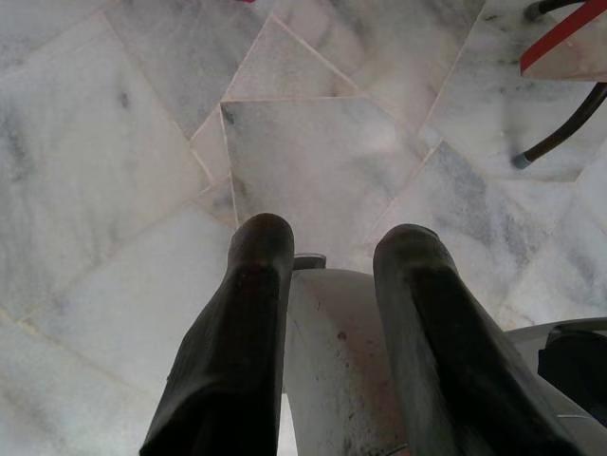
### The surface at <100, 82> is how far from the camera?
about 607 mm

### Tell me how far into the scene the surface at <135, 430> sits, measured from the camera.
about 602 mm

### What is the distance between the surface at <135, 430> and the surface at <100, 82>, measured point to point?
about 552 mm

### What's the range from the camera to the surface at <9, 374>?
about 581 mm

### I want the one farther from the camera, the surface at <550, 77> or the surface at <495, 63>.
the surface at <495, 63>

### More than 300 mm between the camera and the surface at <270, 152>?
yes

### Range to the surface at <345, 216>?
about 656 mm

